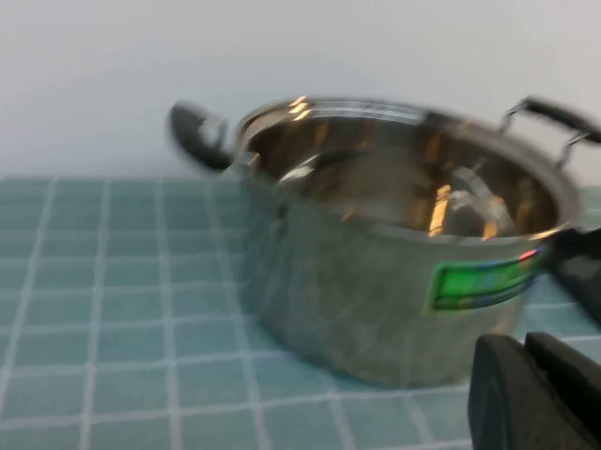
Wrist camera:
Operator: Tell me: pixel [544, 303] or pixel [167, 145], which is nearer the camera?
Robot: Pixel [544, 303].
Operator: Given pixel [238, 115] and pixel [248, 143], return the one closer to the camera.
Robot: Pixel [248, 143].
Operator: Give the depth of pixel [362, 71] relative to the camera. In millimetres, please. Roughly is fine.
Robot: 585 mm.
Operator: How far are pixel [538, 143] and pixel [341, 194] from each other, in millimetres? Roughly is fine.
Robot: 287 mm.
